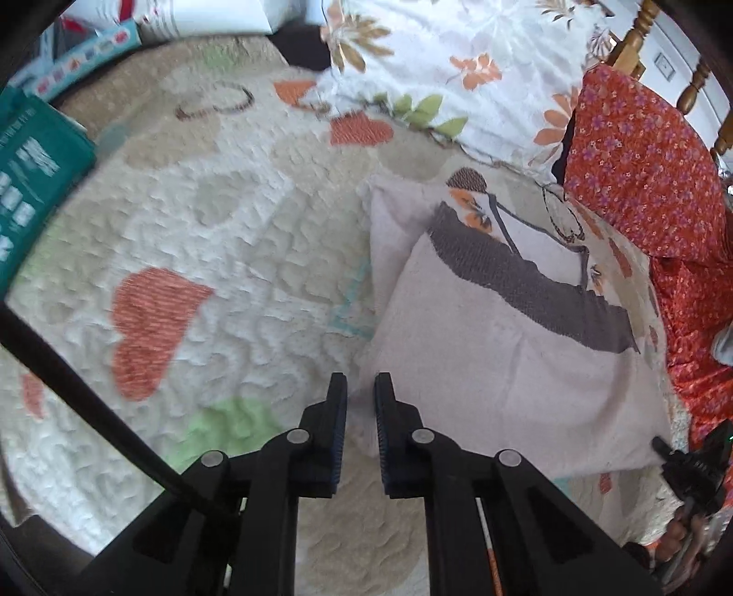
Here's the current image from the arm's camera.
Can you measure the point at (305,287) to the point at (123,318) in millimeters? Roughly is fine.
about 139 mm

Which sits closer to the camera, the point at (123,318) or the point at (503,205), in this frame?
the point at (123,318)

Does the point at (441,136) lie beyond 250 mm of the camera? Reply YES or NO.
YES

How far back from the lens is the point at (391,315) in millimeters? Roughly is fine.
about 187 mm

Depth estimate for the point at (493,191), please. Use millimeters. Roughly is fine.
about 327 mm

Checking: how far is the point at (305,287) from my camera right now in millimeters? Roughly is fine.
about 201 mm

If I drew a straight line from the point at (551,380) to the point at (503,205), how long would it be in millimeters? Roughly is fine.
about 233 mm

